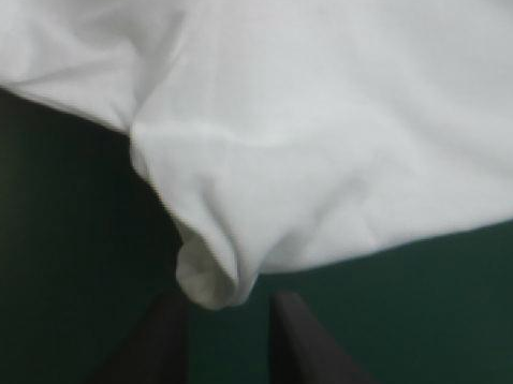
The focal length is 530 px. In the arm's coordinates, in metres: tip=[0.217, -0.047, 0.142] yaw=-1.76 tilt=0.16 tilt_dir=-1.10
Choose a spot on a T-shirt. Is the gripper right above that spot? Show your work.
T-shirt: at (209, 272)
Going straight down, the gripper lands at: (213, 256)
Gap right in the image: about 0.000 m
Gap up in the image: about -0.008 m
Image right, in the arm's axes = (cos(yaw), sin(yaw)) = (cos(-1.76), sin(-1.76)) = (-0.188, -0.982)
Image up, in the arm's axes = (-sin(yaw), cos(yaw)) = (0.982, -0.188)
Move = gap right * image right + gap up * image up = 0.000 * (-0.188, -0.982) + (-0.008) * (0.982, -0.188) = (-0.008, 0.002) m
Target = tip + move = (0.217, -0.047) + (-0.008, 0.002) = (0.209, -0.045) m
Length of the move = sqrt((-0.008)^2 + 0.002^2) = 0.008 m
Lined up (within 0.02 m)? 0.008 < 0.02, so yes
